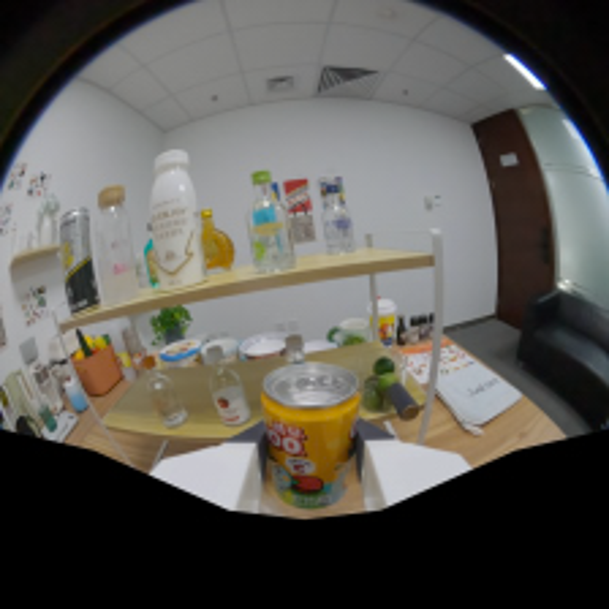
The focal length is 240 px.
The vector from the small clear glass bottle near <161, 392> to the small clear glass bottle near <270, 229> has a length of 22.3 centimeters.
